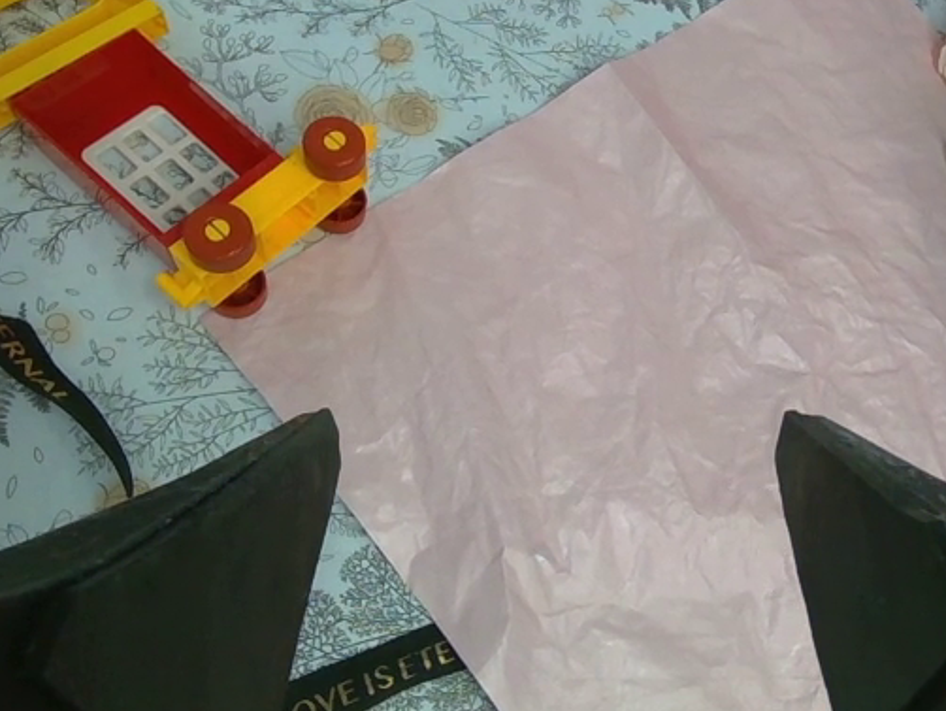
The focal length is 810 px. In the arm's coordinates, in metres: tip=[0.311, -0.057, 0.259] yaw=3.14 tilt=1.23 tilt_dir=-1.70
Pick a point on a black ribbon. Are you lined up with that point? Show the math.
Black ribbon: pixel (2, 332)
Going straight down, the gripper lands at: (387, 542)
Offset right in the image ≈ -0.166 m
Offset up in the image ≈ 0.079 m
Image right, in the arm's axes = (cos(yaw), sin(yaw)) = (cos(3.14), sin(3.14)) = (-1.000, 0.002)
Image up, in the arm's axes = (-sin(yaw), cos(yaw)) = (-0.002, -1.000)
Move = offset right × image right + offset up × image up = -0.166 × (-1.000, 0.002) + 0.079 × (-0.002, -1.000) = (0.166, -0.079) m
Goal = tip + move = (0.311, -0.057) + (0.166, -0.079) = (0.477, -0.136) m
Length of the move = √(0.166² + (-0.079)²) = 0.184 m
Lined up (within 0.02 m)? 0.184 ≥ 0.02, so no
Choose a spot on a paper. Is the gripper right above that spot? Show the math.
Paper: pixel (696, 257)
Going straight down, the gripper lands at: (387, 542)
Offset right in the image ≈ 0.161 m
Offset up in the image ≈ 0.162 m
Image right, in the arm's axes = (cos(yaw), sin(yaw)) = (cos(3.14), sin(3.14)) = (-1.000, 0.002)
Image up, in the arm's axes = (-sin(yaw), cos(yaw)) = (-0.002, -1.000)
Move = offset right × image right + offset up × image up = 0.161 × (-1.000, 0.002) + 0.162 × (-0.002, -1.000) = (-0.161, -0.162) m
Goal = tip + move = (0.311, -0.057) + (-0.161, -0.162) = (0.150, -0.219) m
Length of the move = √((-0.161)² + (-0.162)²) = 0.228 m
Lined up (within 0.02 m)? 0.228 ≥ 0.02, so no
